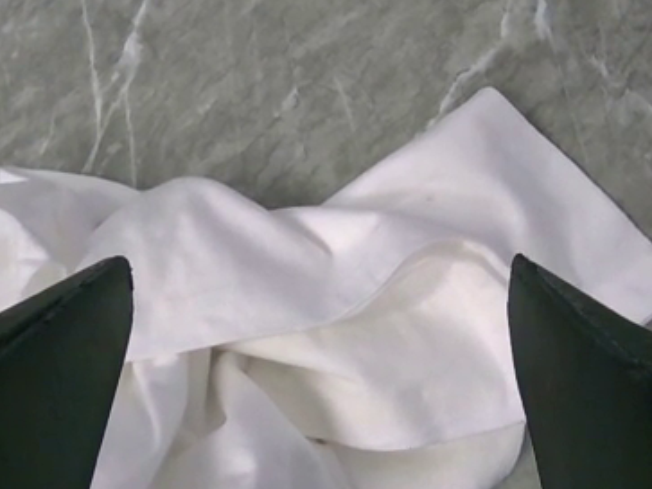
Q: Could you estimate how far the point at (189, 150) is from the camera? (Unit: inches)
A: 14.2in.
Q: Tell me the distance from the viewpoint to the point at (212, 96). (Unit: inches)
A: 14.0in.
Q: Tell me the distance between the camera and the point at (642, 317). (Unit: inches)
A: 10.6in.
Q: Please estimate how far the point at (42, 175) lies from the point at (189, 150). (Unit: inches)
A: 3.7in.
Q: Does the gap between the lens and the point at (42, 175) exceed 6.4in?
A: Yes.
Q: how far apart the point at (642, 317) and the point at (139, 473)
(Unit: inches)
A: 7.6in.
